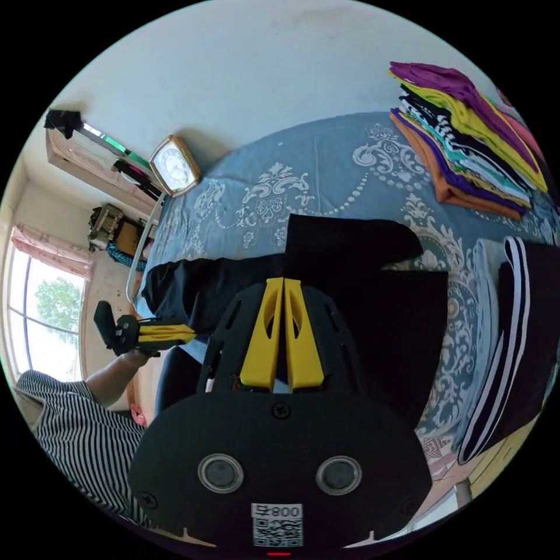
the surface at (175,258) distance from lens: 0.75m
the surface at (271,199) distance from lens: 0.51m
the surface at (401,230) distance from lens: 0.27m
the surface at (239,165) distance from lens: 0.68m
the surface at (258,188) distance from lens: 0.56m
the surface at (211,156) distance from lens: 0.84m
